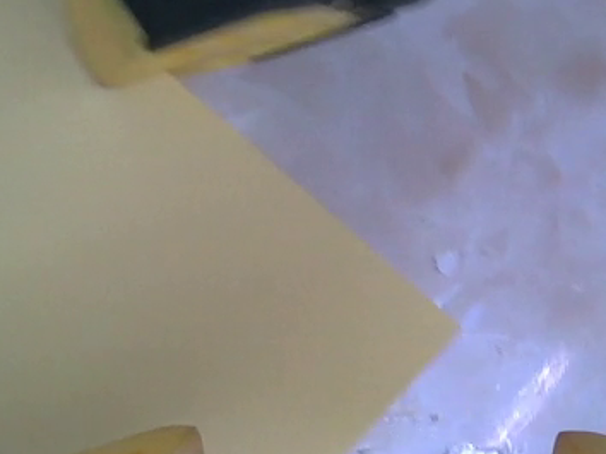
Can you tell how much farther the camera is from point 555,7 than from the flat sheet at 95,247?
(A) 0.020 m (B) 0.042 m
(B)
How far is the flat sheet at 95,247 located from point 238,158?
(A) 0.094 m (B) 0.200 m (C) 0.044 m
(C)
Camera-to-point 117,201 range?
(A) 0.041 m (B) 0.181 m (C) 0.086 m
(B)
